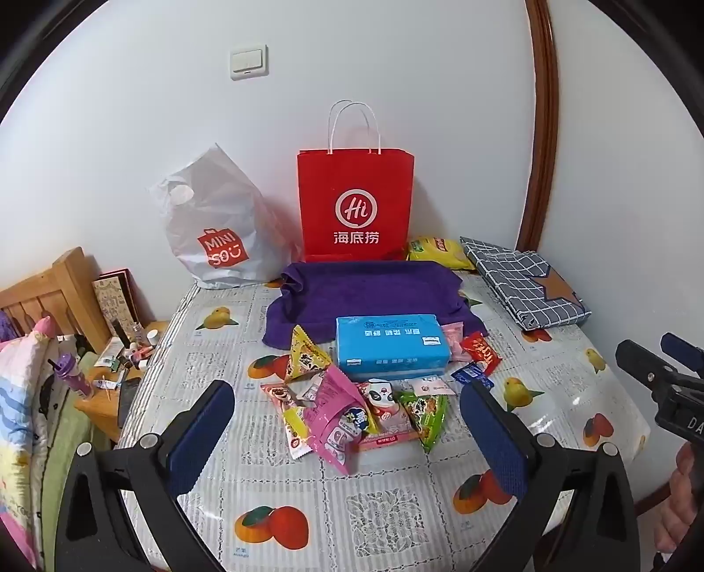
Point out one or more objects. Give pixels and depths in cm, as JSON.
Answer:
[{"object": "table", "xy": [396, 505], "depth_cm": 23.4}, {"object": "tissue pack", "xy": [391, 347], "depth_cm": 35.5}]

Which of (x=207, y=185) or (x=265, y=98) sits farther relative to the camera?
(x=265, y=98)

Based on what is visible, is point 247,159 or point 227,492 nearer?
point 227,492

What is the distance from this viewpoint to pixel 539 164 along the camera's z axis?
56.6cm

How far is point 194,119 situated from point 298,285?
0.49 m

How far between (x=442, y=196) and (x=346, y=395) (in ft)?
1.94

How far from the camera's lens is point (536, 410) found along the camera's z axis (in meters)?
0.31

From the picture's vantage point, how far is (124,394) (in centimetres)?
48.7

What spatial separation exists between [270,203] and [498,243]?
2.251ft

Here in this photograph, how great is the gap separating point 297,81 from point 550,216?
30.83 inches

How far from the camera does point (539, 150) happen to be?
545 millimetres

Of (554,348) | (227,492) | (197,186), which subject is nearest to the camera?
(227,492)

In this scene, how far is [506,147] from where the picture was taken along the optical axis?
572 mm

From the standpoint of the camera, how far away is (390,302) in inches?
20.62

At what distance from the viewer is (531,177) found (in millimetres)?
616

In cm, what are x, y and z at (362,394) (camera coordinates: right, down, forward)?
(1.8, 10.4, 30.6)

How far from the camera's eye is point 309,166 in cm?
46.5

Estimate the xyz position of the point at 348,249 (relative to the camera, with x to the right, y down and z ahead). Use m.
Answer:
(0.001, -0.122, 0.581)
